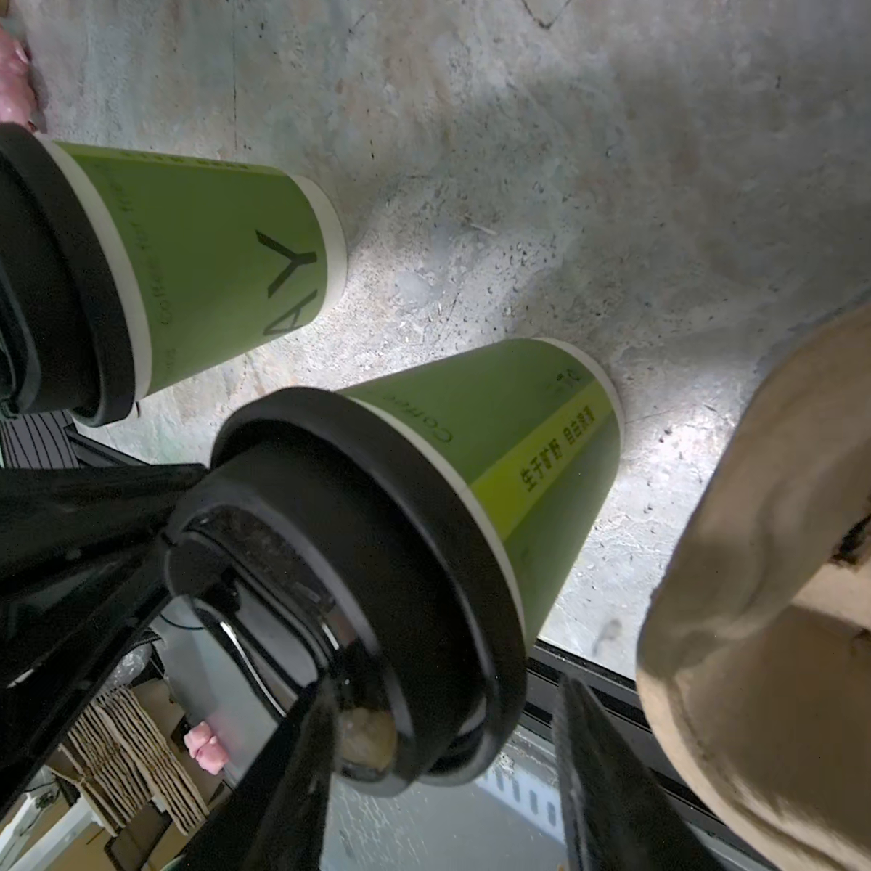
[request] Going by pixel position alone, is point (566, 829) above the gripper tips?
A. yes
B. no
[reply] B. no
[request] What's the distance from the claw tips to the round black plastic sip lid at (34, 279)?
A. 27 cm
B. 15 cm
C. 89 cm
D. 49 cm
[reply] B. 15 cm
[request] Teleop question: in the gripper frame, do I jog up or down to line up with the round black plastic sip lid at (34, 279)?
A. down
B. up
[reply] B. up
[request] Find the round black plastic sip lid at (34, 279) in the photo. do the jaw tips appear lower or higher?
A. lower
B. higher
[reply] A. lower
